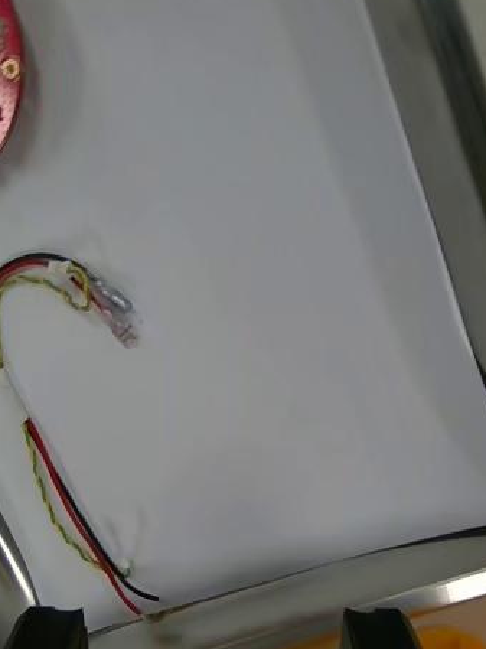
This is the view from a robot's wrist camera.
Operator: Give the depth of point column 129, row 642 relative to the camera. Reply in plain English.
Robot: 0.240 meters, roughly.
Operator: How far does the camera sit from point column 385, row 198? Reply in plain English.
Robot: 0.214 meters or so.
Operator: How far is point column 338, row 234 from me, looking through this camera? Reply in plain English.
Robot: Depth: 0.217 meters.
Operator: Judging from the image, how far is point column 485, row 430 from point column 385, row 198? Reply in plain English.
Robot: 0.098 meters or so.
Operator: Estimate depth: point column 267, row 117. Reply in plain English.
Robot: About 0.211 meters from the camera.
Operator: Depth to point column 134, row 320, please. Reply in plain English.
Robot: It's roughly 0.225 meters from the lens.
